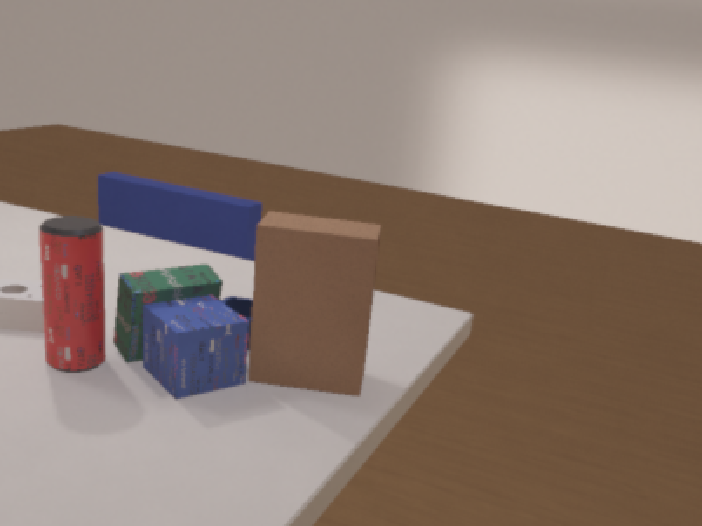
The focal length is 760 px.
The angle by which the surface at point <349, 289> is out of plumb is 0°.
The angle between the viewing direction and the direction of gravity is 73°.
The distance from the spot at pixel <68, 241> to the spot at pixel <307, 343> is 22 cm.
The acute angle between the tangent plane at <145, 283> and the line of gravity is 75°.
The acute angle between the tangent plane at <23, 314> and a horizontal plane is 90°.
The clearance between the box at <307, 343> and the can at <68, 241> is 14 cm.
